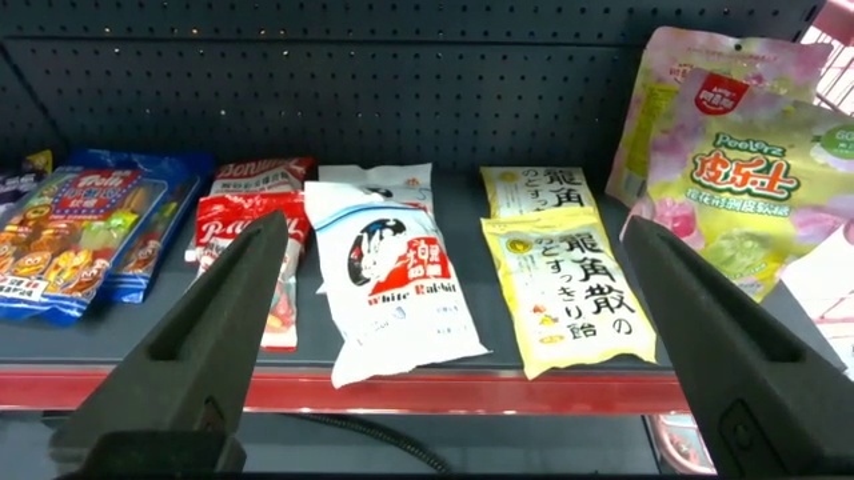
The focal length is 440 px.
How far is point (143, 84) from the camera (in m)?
0.447
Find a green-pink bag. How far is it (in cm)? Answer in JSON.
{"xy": [734, 159], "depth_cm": 32.5}
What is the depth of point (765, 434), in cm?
7.5
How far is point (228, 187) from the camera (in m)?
0.464
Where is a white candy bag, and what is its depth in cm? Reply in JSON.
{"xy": [387, 267], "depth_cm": 35.7}
